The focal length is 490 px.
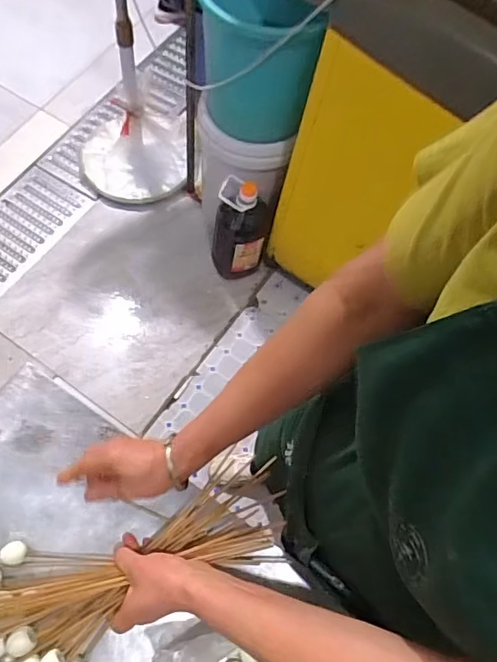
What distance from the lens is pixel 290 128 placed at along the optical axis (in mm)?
1177

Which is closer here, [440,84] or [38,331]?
[440,84]

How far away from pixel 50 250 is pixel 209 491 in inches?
44.68

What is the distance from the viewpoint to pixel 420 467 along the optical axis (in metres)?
0.297

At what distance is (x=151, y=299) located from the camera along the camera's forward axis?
1.410 metres

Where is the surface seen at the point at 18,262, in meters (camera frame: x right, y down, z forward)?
(-0.690, -0.197, 1.418)

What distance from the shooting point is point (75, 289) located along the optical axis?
1.401 m

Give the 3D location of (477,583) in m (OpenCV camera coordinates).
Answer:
(0.110, 0.126, 0.245)

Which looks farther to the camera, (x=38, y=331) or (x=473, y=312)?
(x=38, y=331)

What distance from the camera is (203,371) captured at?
1.310m

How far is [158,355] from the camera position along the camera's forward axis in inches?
52.74

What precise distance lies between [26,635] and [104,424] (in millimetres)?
235

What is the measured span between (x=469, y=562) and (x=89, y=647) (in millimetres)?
392

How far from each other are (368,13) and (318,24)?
88mm

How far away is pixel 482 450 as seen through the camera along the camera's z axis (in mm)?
261

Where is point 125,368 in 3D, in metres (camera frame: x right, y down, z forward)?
(-0.344, 0.110, 1.315)

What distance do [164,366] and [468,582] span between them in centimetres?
112.6

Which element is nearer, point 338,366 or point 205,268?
point 338,366

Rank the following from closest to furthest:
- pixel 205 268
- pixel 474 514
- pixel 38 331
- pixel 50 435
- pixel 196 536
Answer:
pixel 474 514 → pixel 196 536 → pixel 50 435 → pixel 38 331 → pixel 205 268

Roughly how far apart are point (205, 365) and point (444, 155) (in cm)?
101.5

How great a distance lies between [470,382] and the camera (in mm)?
270

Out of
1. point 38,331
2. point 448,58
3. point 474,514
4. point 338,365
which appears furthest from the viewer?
point 38,331

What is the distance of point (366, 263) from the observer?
39.4cm
